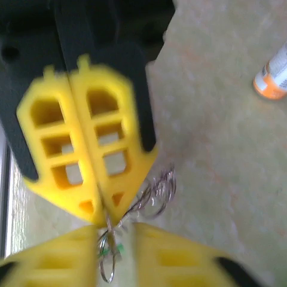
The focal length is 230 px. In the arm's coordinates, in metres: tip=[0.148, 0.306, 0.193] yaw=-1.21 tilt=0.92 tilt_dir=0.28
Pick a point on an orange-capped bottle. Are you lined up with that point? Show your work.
Orange-capped bottle: at (280, 69)
Where the gripper would land if it went straight down: (115, 235)
Gap right in the picture ≈ 0.244 m
Gap up in the picture ≈ 0.223 m
Picture right, in the arm's axes = (cos(yaw), sin(yaw)) = (cos(-1.21), sin(-1.21)) = (0.353, -0.936)
Picture up, in the arm's axes = (-sin(yaw), cos(yaw)) = (0.936, 0.353)
Move = gap right × picture right + gap up × picture up = 0.244 × (0.353, -0.936) + 0.223 × (0.936, 0.353) = (0.295, -0.150) m
Target = tip + move = (0.148, 0.306) + (0.295, -0.150) = (0.443, 0.156) m
Length of the move = √(0.295² + (-0.150)²) = 0.331 m
Lined up (within 0.02 m)? 0.331 ≥ 0.02, so no
